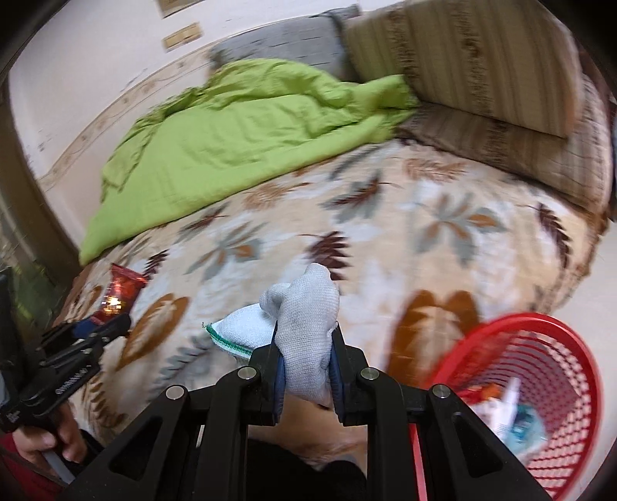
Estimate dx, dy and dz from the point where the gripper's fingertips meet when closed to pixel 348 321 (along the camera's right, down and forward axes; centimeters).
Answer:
(4.1, 1.7, 9.3)

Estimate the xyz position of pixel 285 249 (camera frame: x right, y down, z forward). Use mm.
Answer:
(-28, -25, 343)

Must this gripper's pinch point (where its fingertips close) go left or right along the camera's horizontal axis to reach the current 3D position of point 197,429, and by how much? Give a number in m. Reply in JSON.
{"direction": "left", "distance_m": 0.038}

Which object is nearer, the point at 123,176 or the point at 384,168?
the point at 384,168

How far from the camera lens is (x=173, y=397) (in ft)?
0.197

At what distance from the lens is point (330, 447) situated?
159 millimetres

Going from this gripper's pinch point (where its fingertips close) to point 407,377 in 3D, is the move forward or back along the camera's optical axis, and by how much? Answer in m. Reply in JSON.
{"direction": "forward", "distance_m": 0.048}

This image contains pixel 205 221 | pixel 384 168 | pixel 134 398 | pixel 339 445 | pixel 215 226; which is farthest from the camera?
pixel 205 221

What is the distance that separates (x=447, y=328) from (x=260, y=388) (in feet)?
0.619

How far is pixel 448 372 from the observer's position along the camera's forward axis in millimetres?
145

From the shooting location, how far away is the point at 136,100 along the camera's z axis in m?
0.645

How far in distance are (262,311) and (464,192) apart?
14.60 inches

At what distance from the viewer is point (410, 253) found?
0.258 metres

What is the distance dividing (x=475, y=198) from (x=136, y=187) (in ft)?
2.861

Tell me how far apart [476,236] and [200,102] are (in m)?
1.000

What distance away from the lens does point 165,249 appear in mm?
484

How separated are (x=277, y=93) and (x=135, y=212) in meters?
0.605

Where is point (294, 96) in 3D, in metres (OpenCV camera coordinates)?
(-0.033, -0.564, 0.637)

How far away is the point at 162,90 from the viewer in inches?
26.06

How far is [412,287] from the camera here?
0.225 m

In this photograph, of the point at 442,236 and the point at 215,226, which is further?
the point at 215,226

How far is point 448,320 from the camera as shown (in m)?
0.192

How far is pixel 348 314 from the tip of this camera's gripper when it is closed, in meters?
0.108

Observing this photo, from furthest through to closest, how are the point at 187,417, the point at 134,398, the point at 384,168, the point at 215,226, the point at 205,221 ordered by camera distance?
the point at 205,221
the point at 215,226
the point at 384,168
the point at 134,398
the point at 187,417

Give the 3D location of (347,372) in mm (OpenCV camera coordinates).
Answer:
(16, 40, 81)

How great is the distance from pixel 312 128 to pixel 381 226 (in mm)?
481

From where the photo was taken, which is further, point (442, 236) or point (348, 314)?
point (442, 236)
